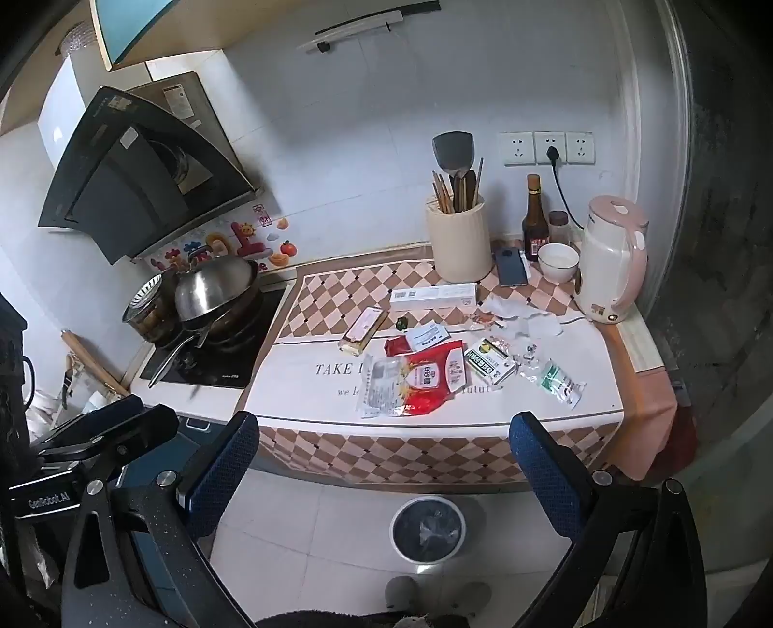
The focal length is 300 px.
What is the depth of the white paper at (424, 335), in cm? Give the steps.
Physical size ≈ 8.9 cm
Endpoints: (408, 342), (445, 328)
Apparent size = √((445 - 408)² + (342 - 328)²) = 40 px
Depth = focal length × physical size / apparent size = 300 × 8.9 / 40 = 66.8 cm
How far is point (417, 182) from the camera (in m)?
0.723
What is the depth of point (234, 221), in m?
0.884
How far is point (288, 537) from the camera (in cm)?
108.9
